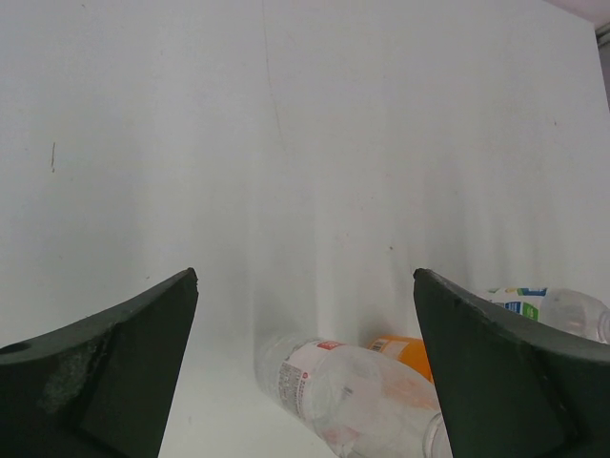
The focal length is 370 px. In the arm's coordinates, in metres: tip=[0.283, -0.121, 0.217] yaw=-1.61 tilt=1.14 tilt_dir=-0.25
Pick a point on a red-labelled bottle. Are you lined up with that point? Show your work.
Red-labelled bottle: at (319, 382)
Spot straight below the gripper: (211, 297)
Offset right in the picture ≈ 0.053 m
Offset up in the picture ≈ -0.059 m
Picture right, in the arm's axes = (cos(yaw), sin(yaw)) = (cos(-1.61), sin(-1.61)) = (-0.039, -0.999)
Picture up, in the arm's axes = (-sin(yaw), cos(yaw)) = (0.999, -0.039)
Move = offset right * picture right + offset up * picture up = 0.053 * (-0.039, -0.999) + (-0.059) * (0.999, -0.039) = (-0.061, -0.051) m
New position = tip + move = (0.283, -0.121) + (-0.061, -0.051) = (0.222, -0.172) m
Distance to move = sqrt((-0.061)^2 + (-0.051)^2) = 0.080 m
Lined up (within 0.02 m)? 0.080 >= 0.02, so no
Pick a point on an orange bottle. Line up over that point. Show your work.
Orange bottle: at (412, 348)
Spot straight below the gripper: (211, 297)
Offset right in the picture ≈ 0.170 m
Offset up in the picture ≈ -0.047 m
Picture right, in the arm's axes = (cos(yaw), sin(yaw)) = (cos(-1.61), sin(-1.61)) = (-0.039, -0.999)
Picture up, in the arm's axes = (-sin(yaw), cos(yaw)) = (0.999, -0.039)
Move = offset right * picture right + offset up * picture up = 0.170 * (-0.039, -0.999) + (-0.047) * (0.999, -0.039) = (-0.054, -0.168) m
New position = tip + move = (0.283, -0.121) + (-0.054, -0.168) = (0.229, -0.289) m
Distance to move = sqrt((-0.054)^2 + (-0.168)^2) = 0.176 m
Already lined up (within 0.02 m)? 0.176 >= 0.02, so no
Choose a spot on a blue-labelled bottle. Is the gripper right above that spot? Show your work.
Blue-labelled bottle: at (548, 305)
Spot straight below the gripper: (211, 297)
Offset right in the picture ≈ 0.259 m
Offset up in the picture ≈ -0.011 m
Picture right, in the arm's axes = (cos(yaw), sin(yaw)) = (cos(-1.61), sin(-1.61)) = (-0.039, -0.999)
Picture up, in the arm's axes = (-sin(yaw), cos(yaw)) = (0.999, -0.039)
Move = offset right * picture right + offset up * picture up = 0.259 * (-0.039, -0.999) + (-0.011) * (0.999, -0.039) = (-0.021, -0.258) m
New position = tip + move = (0.283, -0.121) + (-0.021, -0.258) = (0.262, -0.379) m
Distance to move = sqrt((-0.021)^2 + (-0.258)^2) = 0.259 m
Lined up (within 0.02 m)? 0.259 >= 0.02, so no
